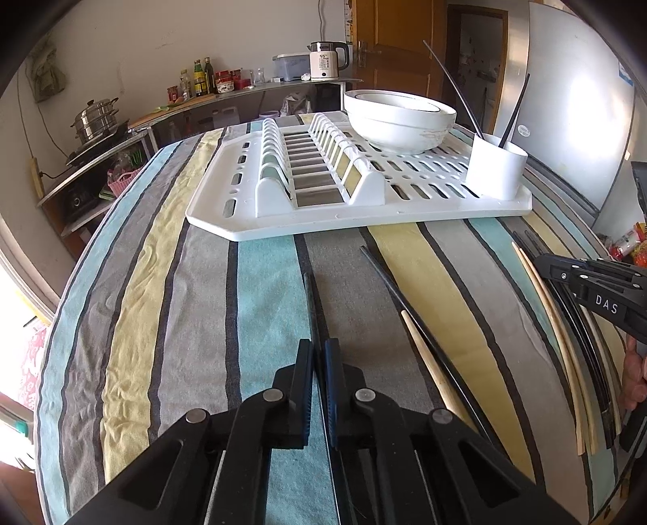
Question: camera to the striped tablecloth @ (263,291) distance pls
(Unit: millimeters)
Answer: The camera is 156 millimeters from the striped tablecloth @ (263,291).

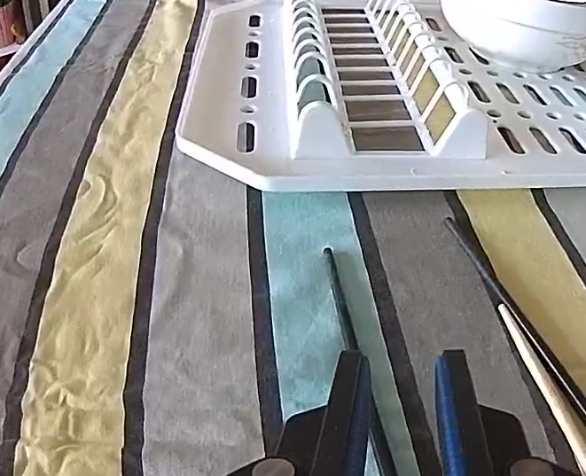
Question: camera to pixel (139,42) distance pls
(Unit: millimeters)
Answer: The camera is 433 millimeters from pixel (139,42).

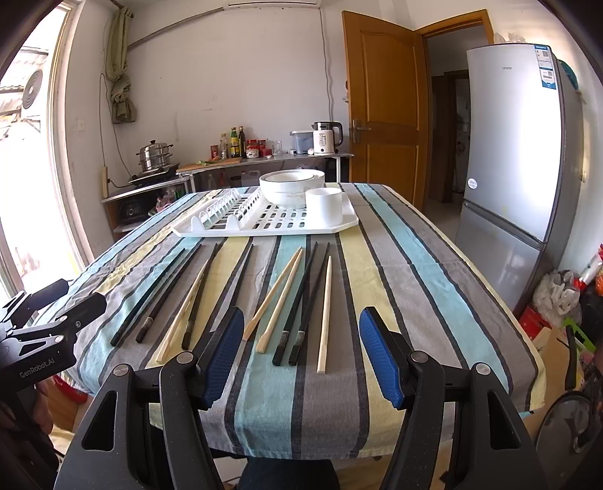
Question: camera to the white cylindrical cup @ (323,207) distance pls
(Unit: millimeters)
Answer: The camera is 403 millimeters from the white cylindrical cup @ (323,207).

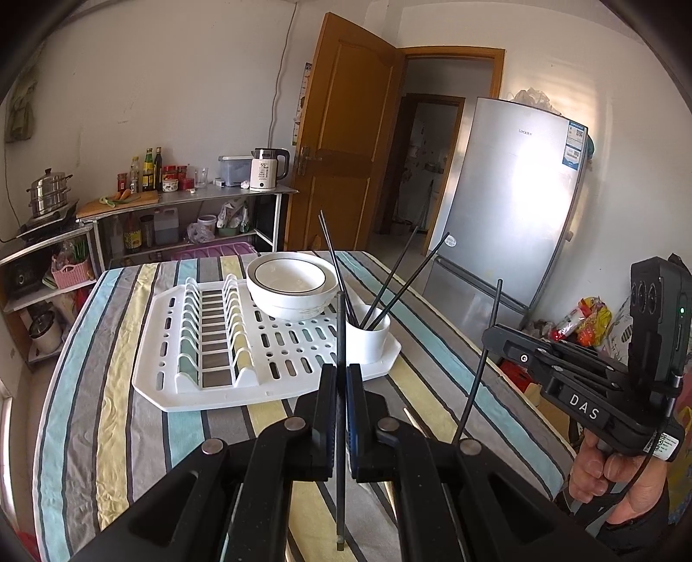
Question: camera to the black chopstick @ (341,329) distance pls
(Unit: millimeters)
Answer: The camera is 145 millimeters from the black chopstick @ (341,329).

